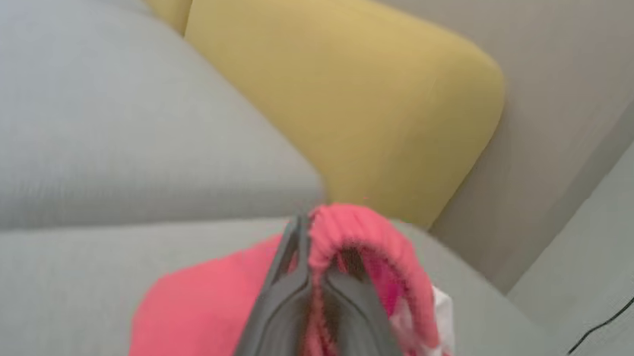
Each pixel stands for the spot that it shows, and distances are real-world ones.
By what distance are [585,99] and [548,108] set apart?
0.219ft

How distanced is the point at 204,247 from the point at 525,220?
0.700 metres

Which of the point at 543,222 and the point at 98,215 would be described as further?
the point at 543,222

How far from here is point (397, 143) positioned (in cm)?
69.6

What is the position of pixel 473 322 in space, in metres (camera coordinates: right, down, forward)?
(0.192, 0.178, 0.445)

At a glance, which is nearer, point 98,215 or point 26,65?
point 98,215

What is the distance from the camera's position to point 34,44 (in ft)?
2.284

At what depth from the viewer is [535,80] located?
79.4 cm

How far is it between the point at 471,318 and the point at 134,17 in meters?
1.275

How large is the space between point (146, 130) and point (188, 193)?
0.128 meters

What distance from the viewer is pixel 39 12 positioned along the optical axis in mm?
862

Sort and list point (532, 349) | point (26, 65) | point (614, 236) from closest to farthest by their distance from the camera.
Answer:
point (532, 349) < point (26, 65) < point (614, 236)

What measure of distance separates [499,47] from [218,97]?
64.8 cm

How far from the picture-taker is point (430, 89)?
2.187 feet

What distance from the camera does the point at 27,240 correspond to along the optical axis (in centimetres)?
30.2

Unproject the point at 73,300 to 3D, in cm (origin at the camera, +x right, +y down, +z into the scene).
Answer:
(-17.6, 8.9, 26.0)

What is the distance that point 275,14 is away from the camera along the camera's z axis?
3.234 feet

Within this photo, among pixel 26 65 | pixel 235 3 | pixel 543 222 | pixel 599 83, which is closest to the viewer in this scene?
pixel 26 65

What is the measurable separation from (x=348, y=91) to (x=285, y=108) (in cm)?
20.4

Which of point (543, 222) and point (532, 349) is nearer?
point (532, 349)

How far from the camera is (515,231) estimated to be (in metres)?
0.806

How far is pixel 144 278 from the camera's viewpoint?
1.001ft

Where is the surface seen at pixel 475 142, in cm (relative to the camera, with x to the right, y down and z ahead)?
(34.1, -7.6, 80.1)
